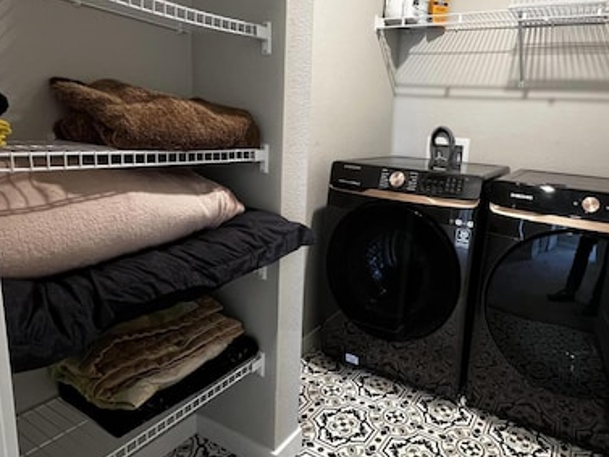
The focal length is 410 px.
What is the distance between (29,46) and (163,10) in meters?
0.31

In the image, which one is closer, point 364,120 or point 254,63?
point 254,63

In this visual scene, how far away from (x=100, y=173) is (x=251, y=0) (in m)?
0.60

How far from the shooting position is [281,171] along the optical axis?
1.20 metres

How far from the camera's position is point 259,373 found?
1.39 metres

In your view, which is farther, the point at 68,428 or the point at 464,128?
the point at 464,128

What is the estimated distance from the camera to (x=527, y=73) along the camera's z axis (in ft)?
6.10

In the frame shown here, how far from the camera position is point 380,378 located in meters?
1.93

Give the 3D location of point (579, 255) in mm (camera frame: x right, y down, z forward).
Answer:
(952, 93, 1283)

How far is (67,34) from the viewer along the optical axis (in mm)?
1081

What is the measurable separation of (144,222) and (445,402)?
1.45 m

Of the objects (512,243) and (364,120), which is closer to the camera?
(512,243)

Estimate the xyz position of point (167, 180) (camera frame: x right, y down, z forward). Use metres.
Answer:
(-0.33, -0.13, 1.09)

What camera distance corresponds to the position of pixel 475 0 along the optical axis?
193 centimetres

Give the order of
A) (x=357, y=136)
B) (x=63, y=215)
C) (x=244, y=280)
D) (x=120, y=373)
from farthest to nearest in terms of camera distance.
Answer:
(x=357, y=136)
(x=244, y=280)
(x=120, y=373)
(x=63, y=215)

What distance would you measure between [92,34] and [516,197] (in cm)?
139

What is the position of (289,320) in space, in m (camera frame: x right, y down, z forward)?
(-0.03, 0.29, 1.35)

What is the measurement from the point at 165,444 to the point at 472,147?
190cm

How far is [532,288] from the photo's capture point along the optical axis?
1399 millimetres

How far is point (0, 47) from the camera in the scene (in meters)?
0.99

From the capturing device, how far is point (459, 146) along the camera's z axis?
2010 millimetres

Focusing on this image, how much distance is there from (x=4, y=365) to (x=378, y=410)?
145 cm

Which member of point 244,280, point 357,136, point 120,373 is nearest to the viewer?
point 120,373
